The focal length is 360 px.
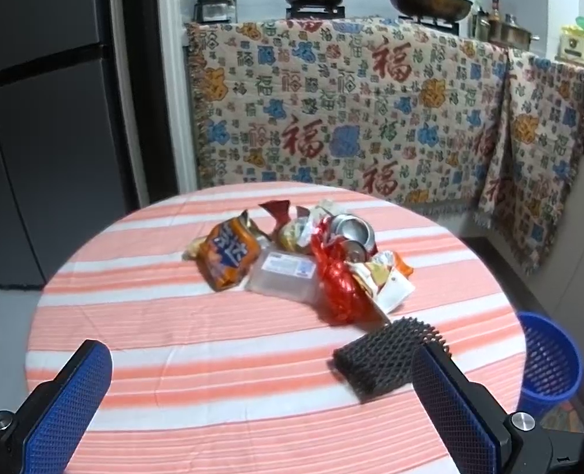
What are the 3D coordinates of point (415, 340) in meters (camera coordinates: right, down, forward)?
(0.130, 0.105, 0.343)

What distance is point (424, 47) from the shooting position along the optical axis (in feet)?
2.648

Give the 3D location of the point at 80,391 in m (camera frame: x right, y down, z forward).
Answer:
(-0.056, 0.042, 0.077)

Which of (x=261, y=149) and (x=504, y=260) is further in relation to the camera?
(x=504, y=260)

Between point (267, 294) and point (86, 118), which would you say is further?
point (86, 118)

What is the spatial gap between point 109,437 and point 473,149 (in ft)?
3.685

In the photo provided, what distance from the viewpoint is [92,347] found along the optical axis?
88 mm

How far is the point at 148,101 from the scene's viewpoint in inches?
33.47

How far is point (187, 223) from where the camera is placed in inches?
22.06

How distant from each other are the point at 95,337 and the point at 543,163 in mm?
1081

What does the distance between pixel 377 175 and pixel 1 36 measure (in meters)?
1.194

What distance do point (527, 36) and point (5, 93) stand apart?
1666 mm

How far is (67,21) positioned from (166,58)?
1.024ft

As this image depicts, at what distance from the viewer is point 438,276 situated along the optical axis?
47.6 cm

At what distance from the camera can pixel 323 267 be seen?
41.4 centimetres

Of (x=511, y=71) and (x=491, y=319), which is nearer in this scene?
(x=491, y=319)

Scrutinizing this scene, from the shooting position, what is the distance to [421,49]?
809 millimetres

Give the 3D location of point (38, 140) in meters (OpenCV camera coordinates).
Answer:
(-0.735, -0.291, 0.824)

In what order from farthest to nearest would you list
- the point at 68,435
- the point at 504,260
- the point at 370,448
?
the point at 504,260
the point at 370,448
the point at 68,435

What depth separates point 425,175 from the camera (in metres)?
1.010

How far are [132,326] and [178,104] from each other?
2.122 feet

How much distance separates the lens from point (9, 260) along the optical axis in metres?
1.027

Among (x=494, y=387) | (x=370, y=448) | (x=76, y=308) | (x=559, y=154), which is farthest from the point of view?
(x=559, y=154)
